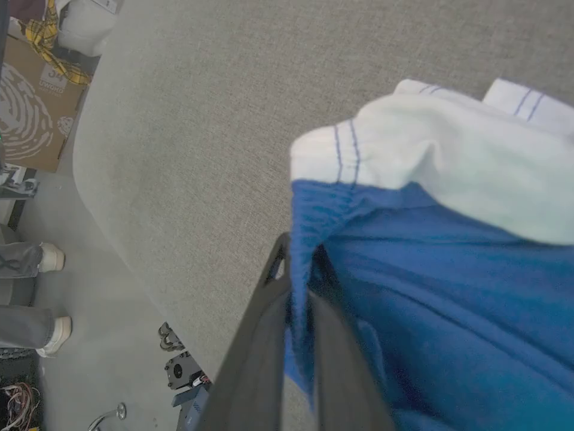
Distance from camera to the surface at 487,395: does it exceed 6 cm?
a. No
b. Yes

b

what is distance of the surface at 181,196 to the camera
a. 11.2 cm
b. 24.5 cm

b

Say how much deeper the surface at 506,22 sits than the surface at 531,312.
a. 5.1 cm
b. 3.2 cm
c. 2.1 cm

c

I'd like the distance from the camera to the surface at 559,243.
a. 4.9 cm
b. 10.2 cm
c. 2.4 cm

b

